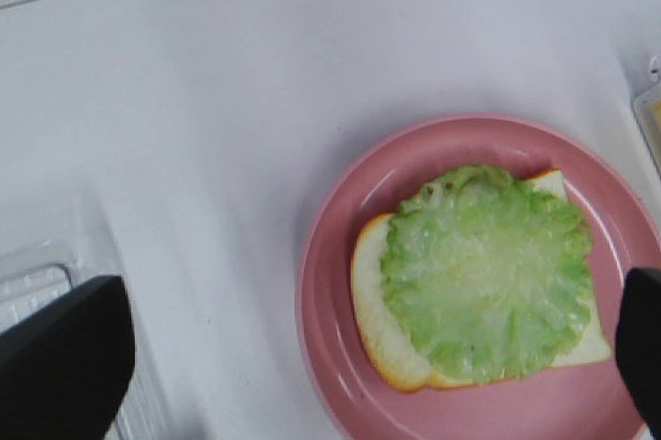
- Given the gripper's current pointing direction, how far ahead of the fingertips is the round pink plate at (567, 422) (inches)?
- approx. 6.4 in
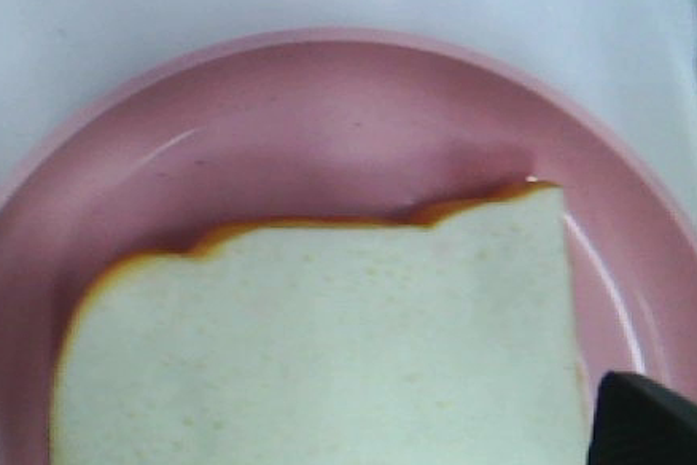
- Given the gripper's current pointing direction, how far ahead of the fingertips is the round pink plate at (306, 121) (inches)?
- approx. 3.7 in
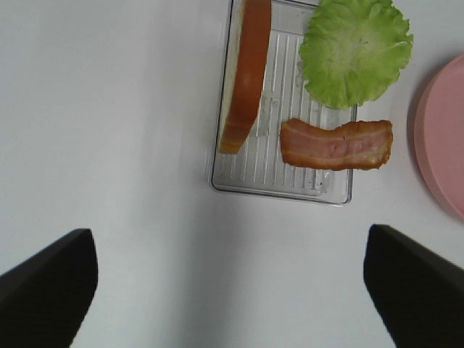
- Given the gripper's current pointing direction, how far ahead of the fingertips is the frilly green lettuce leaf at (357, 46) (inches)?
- approx. 10.1 in
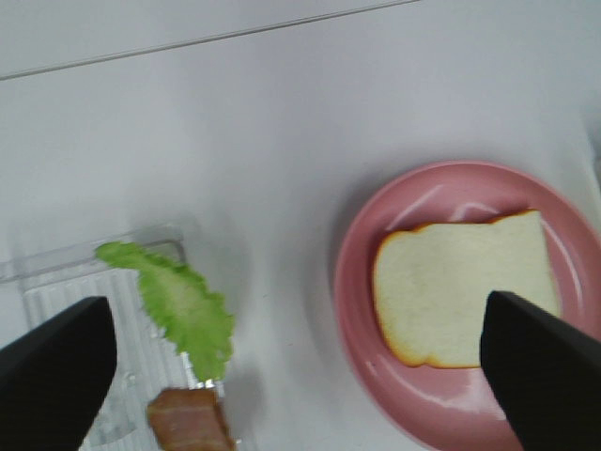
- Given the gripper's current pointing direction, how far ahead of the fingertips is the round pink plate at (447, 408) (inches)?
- approx. 6.3 in
